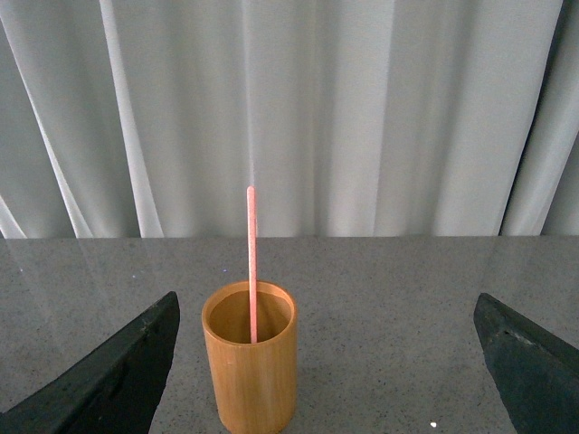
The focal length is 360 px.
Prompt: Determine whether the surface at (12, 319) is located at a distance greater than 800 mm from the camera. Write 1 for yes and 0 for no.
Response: 0

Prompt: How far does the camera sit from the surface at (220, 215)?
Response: The estimated depth of the surface at (220, 215) from the camera is 675 mm.

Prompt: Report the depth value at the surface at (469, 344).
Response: From the lens, the surface at (469, 344) is about 440 mm away.

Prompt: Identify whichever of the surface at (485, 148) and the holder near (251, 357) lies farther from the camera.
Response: For the surface at (485, 148) versus the holder near (251, 357), the deeper object is the surface at (485, 148).

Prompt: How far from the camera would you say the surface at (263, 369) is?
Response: From the viewpoint of this photo, the surface at (263, 369) is 294 mm away.

